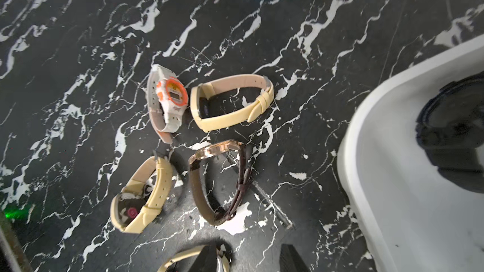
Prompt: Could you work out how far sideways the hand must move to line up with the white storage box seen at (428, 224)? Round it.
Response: Right 14 centimeters

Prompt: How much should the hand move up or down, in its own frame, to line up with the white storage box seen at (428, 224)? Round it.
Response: Down 3 centimeters

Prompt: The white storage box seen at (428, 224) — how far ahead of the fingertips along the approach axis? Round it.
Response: 5 centimeters

